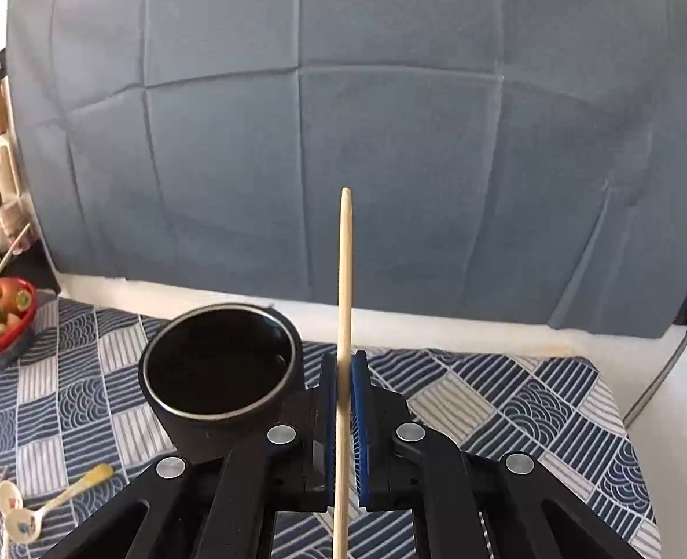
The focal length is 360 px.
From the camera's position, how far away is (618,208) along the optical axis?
33.2 cm

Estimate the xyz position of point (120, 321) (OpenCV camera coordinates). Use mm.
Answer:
(-328, 62, 450)

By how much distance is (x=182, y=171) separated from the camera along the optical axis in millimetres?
408

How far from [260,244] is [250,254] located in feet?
0.074

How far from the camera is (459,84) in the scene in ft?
1.004

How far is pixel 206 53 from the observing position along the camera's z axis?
32.3 centimetres

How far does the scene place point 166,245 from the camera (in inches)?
18.94

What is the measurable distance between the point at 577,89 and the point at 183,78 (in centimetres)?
44.2

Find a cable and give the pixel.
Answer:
(667,371)

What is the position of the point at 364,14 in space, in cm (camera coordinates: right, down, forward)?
(2.2, -26.4, 28.3)

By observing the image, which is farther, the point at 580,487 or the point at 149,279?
the point at 149,279

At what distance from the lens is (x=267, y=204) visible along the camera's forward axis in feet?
1.367

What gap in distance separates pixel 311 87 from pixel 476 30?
182 millimetres

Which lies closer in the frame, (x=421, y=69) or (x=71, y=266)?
(x=421, y=69)

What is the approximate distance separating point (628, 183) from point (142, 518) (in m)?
0.491

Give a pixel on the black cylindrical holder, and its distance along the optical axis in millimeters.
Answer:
[221, 383], 257 millimeters

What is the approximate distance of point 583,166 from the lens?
31.9 cm

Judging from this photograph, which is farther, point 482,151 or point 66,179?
point 66,179

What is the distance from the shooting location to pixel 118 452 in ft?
0.933
